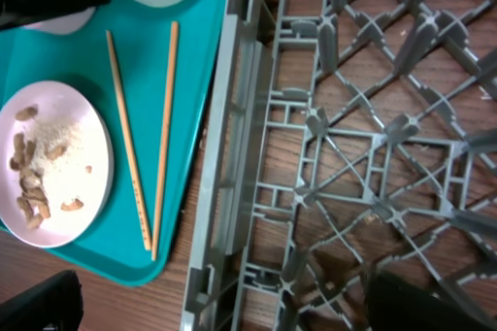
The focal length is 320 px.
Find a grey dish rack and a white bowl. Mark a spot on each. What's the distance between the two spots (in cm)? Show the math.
Grey dish rack: pixel (249, 97), depth ≈ 23.2 cm
White bowl: pixel (64, 106), depth ≈ 36.2 cm
Offset in the image plane ≈ 20.5 cm
Depth offset = 36.2 - 23.2 = 13.0 cm
Distance = √(offset in the image plane² + depth offset²) = √(20.5² + 13.0²) = 24.3 cm
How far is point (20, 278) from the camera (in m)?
0.39
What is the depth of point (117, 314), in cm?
34.2
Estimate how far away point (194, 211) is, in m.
0.31
